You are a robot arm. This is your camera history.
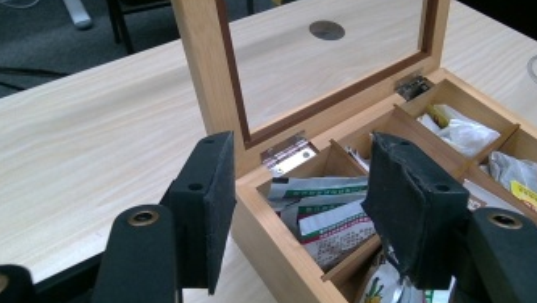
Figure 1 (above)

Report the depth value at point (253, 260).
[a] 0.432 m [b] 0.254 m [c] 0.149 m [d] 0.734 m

[b] 0.254 m

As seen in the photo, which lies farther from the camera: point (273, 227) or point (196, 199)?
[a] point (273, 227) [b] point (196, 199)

[a] point (273, 227)

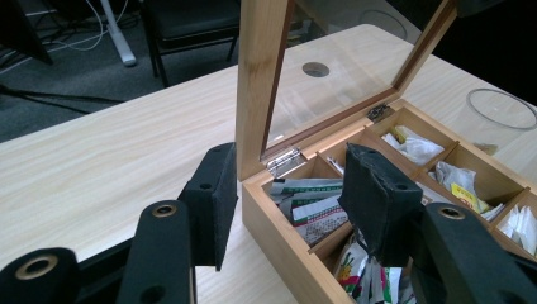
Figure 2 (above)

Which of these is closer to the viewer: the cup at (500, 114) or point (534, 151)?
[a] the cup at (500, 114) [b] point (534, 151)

[a] the cup at (500, 114)

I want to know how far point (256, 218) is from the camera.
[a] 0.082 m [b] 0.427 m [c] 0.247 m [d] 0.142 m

[c] 0.247 m

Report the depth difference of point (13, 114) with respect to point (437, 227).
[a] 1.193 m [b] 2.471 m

[a] 1.193 m

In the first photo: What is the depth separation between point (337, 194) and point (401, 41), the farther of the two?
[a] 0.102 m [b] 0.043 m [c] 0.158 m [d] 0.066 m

[d] 0.066 m

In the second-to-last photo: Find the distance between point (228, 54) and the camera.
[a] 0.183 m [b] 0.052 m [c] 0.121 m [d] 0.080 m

[a] 0.183 m

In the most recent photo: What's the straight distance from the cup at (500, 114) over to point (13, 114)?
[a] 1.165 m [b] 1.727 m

[b] 1.727 m

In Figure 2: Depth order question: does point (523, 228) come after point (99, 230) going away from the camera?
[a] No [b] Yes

[a] No

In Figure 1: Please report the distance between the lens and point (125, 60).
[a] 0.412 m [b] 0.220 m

[a] 0.412 m

